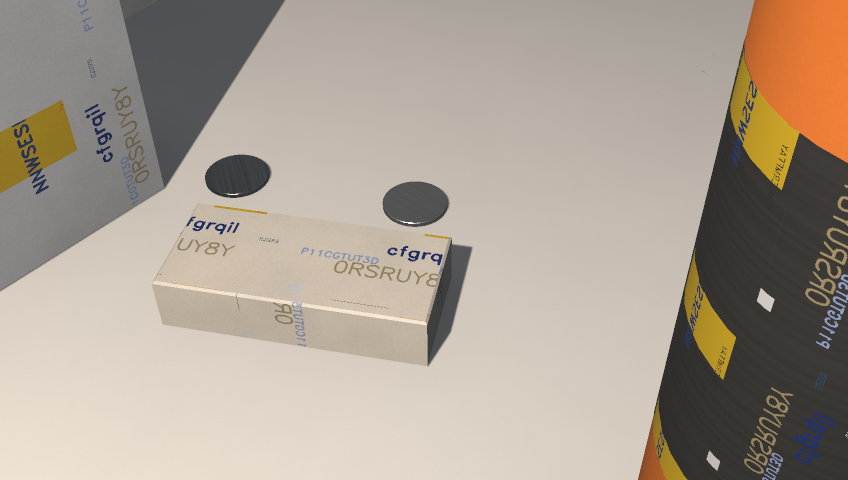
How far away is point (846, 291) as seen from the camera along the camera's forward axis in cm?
16.8

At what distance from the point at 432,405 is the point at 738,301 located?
0.137 meters

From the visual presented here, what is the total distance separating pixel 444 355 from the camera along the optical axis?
1.060 feet

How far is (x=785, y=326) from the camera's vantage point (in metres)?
0.181

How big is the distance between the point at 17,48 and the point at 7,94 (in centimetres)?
1.5

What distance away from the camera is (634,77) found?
443 millimetres

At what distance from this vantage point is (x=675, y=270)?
0.352m

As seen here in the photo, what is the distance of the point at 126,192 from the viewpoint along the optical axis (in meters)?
0.372

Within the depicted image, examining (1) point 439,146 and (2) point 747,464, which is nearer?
(2) point 747,464

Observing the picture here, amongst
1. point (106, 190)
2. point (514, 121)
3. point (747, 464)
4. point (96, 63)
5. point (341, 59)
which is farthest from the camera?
point (341, 59)

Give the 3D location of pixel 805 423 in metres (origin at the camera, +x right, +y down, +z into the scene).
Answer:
(0.074, 0.035, 0.190)

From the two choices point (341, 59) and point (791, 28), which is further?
point (341, 59)

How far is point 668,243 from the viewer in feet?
1.188

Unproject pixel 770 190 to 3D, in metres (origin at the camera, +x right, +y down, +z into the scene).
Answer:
(0.060, -0.009, 0.172)

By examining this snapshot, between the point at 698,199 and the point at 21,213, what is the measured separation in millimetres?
248

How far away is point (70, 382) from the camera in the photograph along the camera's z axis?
316 millimetres

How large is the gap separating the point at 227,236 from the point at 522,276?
0.340 feet

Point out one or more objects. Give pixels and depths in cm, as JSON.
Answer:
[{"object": "box", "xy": [307, 283], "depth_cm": 31.8}]
